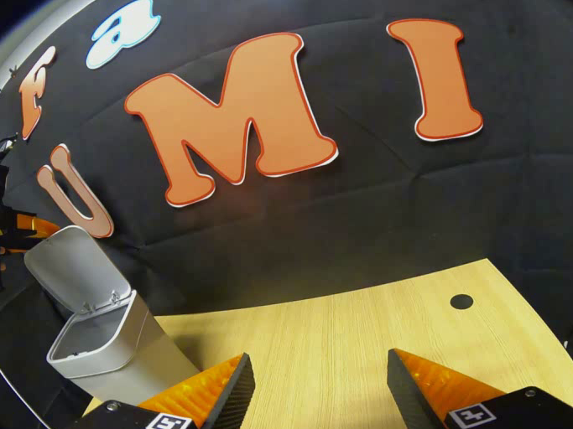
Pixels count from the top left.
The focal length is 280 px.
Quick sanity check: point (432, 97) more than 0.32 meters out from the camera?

Yep

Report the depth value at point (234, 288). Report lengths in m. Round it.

Approx. 0.80 meters

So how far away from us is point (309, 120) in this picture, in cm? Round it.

Approx. 57 centimeters

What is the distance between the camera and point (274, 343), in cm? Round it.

Approx. 68 centimeters

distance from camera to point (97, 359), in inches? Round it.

Approx. 13 inches

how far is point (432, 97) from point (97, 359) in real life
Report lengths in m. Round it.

Approx. 0.91 meters

